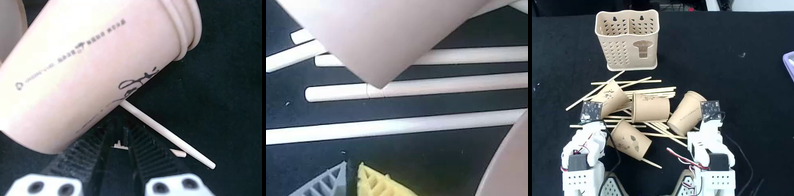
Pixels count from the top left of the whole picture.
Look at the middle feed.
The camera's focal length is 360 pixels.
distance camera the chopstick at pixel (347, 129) 13.8 cm.
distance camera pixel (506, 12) 14.6 cm.
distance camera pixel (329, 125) 14.1 cm.
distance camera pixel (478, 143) 13.9 cm.
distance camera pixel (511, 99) 14.0 cm.
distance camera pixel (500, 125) 13.9 cm.
